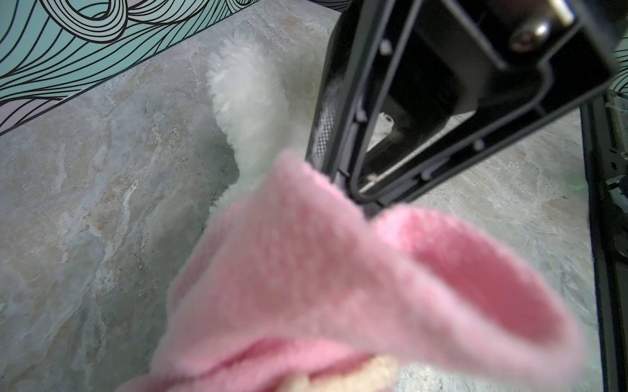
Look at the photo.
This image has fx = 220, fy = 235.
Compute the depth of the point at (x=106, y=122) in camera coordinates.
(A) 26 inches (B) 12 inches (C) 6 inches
B
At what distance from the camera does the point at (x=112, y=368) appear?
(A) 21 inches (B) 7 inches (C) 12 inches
B
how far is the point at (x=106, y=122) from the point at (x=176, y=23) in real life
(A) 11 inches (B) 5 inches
A
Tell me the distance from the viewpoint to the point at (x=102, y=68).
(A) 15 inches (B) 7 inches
A
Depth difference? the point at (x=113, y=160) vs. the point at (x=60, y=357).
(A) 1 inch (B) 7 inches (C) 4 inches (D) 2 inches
C
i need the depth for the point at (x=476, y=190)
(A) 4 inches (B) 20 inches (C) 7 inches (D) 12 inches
D
